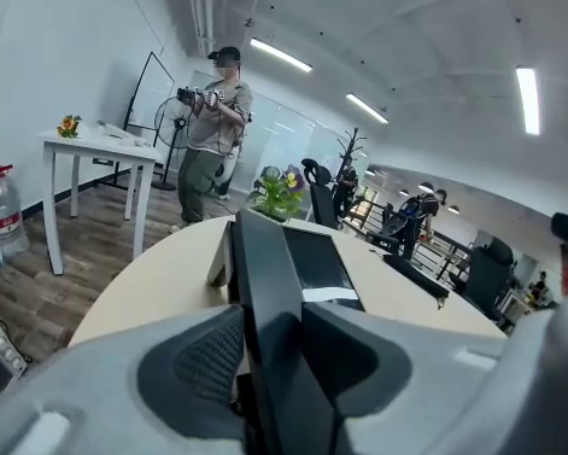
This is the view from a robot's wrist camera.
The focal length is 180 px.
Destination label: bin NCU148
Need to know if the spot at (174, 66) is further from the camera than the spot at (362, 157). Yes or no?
no
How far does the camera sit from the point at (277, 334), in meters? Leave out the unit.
0.09
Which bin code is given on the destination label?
Bin NCU148
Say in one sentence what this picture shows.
A gripper reaches over a pale round-edged table in a bright workspace, with people standing in the background.
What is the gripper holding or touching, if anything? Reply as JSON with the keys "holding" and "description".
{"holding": true, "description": "a long, dark grey bar-shaped object between the two fingers"}
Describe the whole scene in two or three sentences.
The view looks across a light-coloured table with a potted plant with purple and yellow flowers and some dark objects on it. Behind it is a large white room with a wood-look floor, strip lights, office chairs and a small white table. A person in a cap stands on the left holding a device, and other people are further back on the right.
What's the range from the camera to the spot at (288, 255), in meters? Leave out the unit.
0.14
